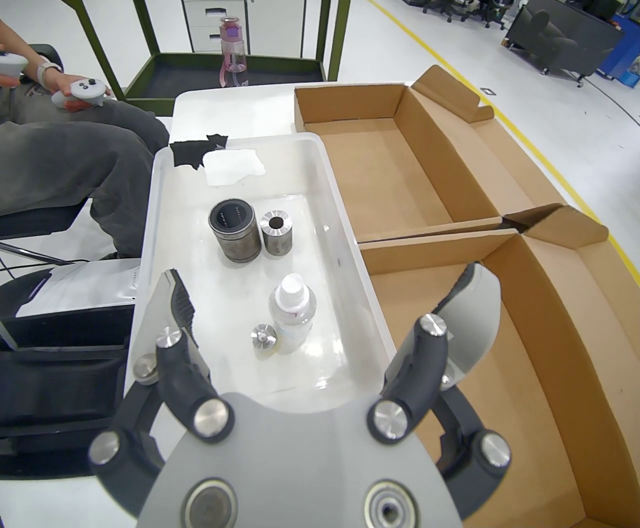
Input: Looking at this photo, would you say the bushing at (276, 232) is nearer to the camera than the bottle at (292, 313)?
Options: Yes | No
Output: No
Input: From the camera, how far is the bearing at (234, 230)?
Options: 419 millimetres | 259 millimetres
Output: 259 millimetres
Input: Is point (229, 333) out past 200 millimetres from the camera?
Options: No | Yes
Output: Yes
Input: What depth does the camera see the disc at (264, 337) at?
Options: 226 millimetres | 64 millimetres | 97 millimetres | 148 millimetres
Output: 226 millimetres
